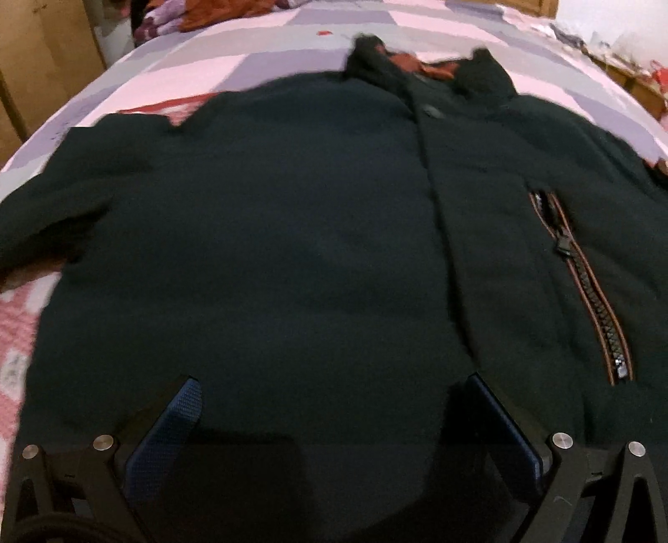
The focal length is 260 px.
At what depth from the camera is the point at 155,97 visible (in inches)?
11.54

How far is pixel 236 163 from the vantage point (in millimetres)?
160

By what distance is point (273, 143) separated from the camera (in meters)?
0.174

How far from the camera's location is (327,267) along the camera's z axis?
0.402ft

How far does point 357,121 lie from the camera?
7.57 inches

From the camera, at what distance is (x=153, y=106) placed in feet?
0.907

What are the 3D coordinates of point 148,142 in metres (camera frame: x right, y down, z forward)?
(-0.153, -0.110, 0.165)

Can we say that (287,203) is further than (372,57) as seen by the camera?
No

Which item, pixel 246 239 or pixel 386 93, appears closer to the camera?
pixel 246 239

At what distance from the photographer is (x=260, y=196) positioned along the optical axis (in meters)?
0.145

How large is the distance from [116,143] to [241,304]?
18.1 centimetres

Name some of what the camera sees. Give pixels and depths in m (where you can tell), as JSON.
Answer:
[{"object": "wooden wardrobe", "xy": [45, 54]}, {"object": "large dark green jacket", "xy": [292, 233], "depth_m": 0.131}]

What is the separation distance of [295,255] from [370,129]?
0.134 meters

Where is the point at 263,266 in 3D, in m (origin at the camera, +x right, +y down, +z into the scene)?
(-0.032, -0.004, 0.123)

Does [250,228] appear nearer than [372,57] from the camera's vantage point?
Yes

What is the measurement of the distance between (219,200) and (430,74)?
289 millimetres

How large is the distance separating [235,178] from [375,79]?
0.185 metres

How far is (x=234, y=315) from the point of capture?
0.111m
